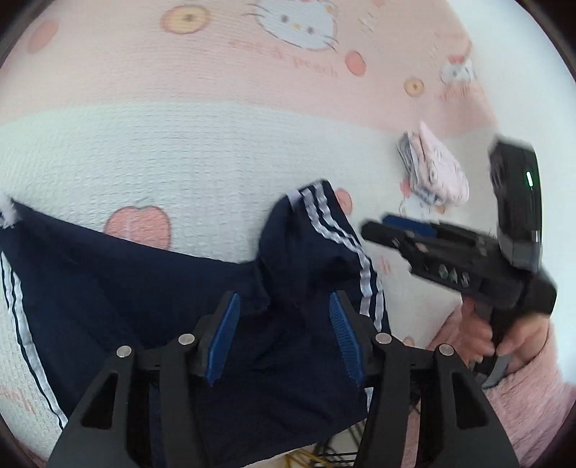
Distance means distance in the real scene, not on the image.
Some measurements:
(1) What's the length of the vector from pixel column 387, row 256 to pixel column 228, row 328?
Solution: Roughly 24.5 centimetres.
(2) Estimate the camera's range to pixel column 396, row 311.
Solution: Roughly 25.9 centimetres.
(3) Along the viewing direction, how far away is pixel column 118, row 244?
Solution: Roughly 13.7 centimetres.
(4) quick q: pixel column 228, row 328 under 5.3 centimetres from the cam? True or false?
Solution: False.
